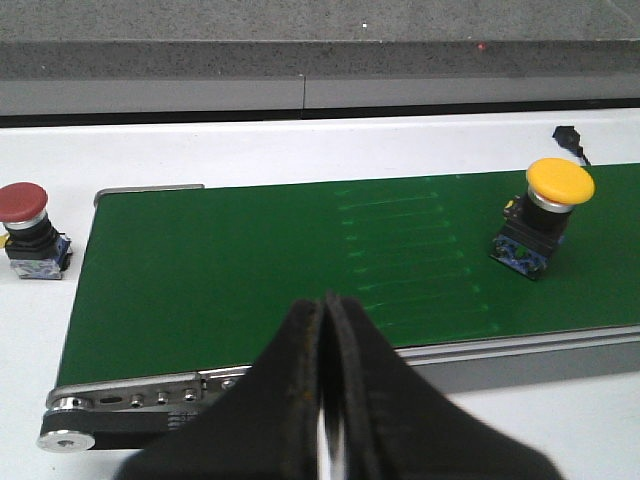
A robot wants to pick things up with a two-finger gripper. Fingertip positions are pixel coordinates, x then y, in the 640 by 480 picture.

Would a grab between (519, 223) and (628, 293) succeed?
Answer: No

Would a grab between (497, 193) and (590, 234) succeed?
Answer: Yes

